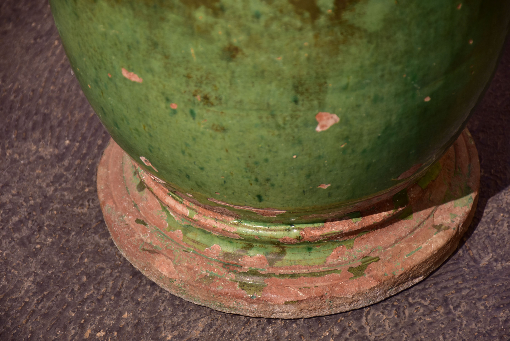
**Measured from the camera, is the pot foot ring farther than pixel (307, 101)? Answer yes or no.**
yes

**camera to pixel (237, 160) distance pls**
roughly 512 millimeters

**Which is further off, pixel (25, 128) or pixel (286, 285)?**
pixel (25, 128)

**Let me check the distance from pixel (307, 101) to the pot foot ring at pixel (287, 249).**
roughly 191 millimeters

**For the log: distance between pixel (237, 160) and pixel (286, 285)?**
roughly 154 millimeters

